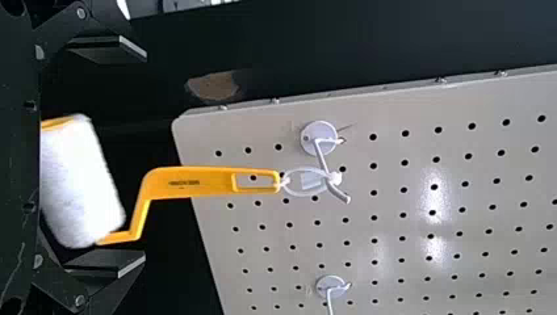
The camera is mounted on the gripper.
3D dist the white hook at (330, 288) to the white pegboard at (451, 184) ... 171 mm
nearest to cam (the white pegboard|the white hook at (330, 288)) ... The white pegboard
